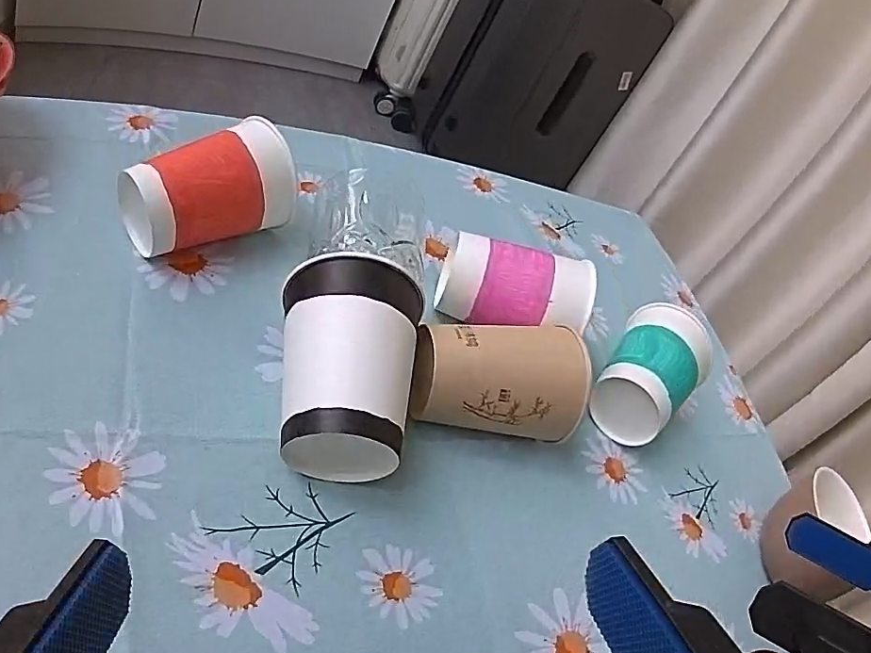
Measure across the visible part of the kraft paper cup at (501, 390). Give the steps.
Actual size ≈ 5.8 cm
Edge pixels: (496, 434), (509, 327)
Size in the image = √((509 - 496)² + (434 - 327)²) = 108 px
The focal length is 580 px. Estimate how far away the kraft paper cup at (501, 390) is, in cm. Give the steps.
Distance = focal length × actual size / size in the image = 580 × 5.8 / 108 = 31.1 cm
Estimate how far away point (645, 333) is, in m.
0.371
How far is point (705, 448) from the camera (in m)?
0.411
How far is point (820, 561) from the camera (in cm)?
19.8
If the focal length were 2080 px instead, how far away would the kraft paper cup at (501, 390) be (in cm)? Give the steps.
Distance = focal length × actual size / size in the image = 2080 × 5.8 / 108 = 111.7 cm
